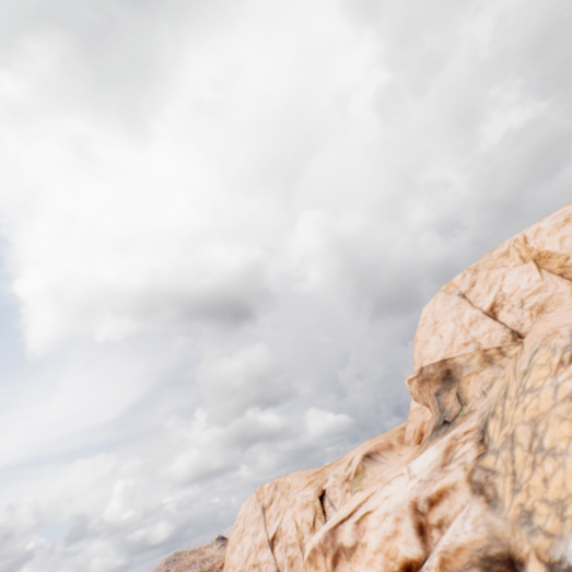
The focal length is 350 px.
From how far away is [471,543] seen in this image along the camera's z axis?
1163 centimetres

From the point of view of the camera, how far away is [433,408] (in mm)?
33799

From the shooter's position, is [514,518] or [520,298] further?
[520,298]

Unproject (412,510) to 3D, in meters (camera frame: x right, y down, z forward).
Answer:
(5.09, 8.87, 14.46)

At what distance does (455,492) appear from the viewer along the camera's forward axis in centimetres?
1363

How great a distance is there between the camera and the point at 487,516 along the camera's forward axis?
1197cm

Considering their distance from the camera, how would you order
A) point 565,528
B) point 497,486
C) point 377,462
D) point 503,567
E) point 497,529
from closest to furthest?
point 565,528
point 503,567
point 497,529
point 497,486
point 377,462

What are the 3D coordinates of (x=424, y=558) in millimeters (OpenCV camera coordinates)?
(5200, 10068, 13605)

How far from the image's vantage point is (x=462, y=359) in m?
33.0

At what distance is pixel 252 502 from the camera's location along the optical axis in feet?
174

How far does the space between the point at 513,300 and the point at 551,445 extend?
2492 cm

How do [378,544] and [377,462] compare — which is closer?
[378,544]

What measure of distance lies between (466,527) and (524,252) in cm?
2695

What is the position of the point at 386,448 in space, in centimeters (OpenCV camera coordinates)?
(1000, 1591, 3540)

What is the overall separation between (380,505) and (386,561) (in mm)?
1841

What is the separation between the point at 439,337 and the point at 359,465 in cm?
1540

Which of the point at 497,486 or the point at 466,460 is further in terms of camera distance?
the point at 466,460

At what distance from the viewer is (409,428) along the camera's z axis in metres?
36.2

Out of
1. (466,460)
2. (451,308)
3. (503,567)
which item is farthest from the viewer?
(451,308)

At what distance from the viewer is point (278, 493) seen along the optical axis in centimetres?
4967

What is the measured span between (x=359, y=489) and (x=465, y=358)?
15473 mm

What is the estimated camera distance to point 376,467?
3396cm

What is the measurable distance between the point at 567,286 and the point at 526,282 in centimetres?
435
